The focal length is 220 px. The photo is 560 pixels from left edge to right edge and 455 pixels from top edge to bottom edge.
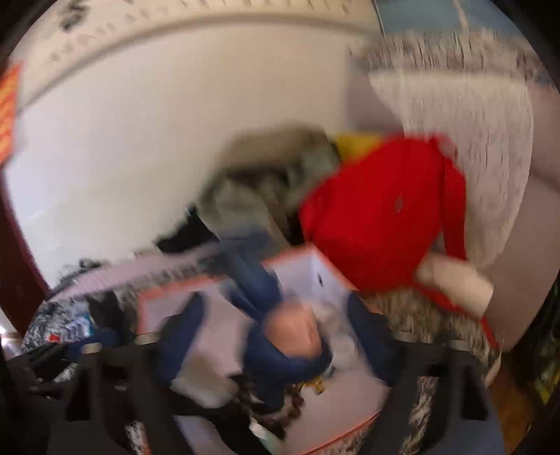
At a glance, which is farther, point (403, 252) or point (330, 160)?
point (330, 160)

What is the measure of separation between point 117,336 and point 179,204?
1.780 ft

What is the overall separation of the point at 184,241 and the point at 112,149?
45.5 centimetres

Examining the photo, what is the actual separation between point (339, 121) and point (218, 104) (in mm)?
503

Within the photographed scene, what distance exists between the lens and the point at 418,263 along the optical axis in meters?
0.446

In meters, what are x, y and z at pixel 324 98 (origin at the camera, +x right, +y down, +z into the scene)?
(0.201, -0.566, 0.731)

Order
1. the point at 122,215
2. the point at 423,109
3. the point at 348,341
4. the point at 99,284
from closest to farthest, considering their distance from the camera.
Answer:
the point at 348,341
the point at 423,109
the point at 99,284
the point at 122,215

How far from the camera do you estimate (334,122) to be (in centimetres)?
79.4

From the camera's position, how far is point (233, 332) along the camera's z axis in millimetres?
390

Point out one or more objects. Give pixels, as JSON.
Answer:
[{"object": "blue figurine", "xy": [280, 336]}]

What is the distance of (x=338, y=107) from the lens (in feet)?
2.509

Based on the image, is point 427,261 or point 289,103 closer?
point 427,261

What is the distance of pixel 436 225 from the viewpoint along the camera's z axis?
41.5 cm

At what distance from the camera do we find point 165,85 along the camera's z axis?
0.538 meters

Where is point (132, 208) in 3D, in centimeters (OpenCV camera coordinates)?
(-55.3, -11.4, 69.7)

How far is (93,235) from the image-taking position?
671 millimetres

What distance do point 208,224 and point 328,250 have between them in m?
0.290

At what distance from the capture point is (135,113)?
0.546 meters
